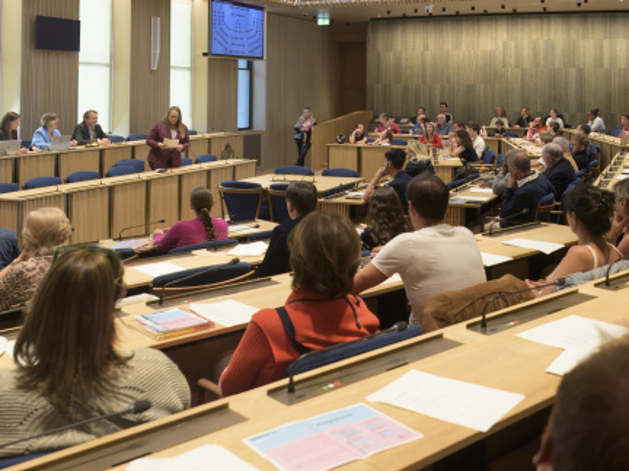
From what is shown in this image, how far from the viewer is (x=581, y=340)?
2.84 m

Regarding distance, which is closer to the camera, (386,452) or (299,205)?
(386,452)

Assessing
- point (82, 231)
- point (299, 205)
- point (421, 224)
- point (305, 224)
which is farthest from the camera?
point (82, 231)

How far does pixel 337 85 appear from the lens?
76.4 ft

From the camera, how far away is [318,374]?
254 cm

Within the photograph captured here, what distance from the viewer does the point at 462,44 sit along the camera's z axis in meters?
20.9

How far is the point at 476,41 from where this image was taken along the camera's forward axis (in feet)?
68.0

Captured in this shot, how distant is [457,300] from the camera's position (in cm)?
332

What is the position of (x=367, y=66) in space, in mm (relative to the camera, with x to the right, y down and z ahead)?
(1416, -4506, 21950)

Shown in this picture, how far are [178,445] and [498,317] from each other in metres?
1.52

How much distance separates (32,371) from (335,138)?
18.4 meters

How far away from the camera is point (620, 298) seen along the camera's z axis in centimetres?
348

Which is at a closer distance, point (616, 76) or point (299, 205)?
point (299, 205)

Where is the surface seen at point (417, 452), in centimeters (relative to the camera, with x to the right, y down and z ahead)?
(25, 53, 198)

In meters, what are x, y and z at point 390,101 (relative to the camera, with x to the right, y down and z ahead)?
(2.04, -3.58, 21.92)

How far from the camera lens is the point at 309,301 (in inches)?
115

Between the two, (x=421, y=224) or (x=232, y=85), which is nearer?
(x=421, y=224)

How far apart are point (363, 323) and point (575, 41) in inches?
733

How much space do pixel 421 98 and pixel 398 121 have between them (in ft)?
2.84

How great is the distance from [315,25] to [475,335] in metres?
19.5

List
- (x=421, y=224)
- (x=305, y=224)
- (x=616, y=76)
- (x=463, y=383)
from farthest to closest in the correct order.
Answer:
(x=616, y=76), (x=421, y=224), (x=305, y=224), (x=463, y=383)

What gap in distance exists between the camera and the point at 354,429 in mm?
2131

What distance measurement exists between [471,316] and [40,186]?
276 inches
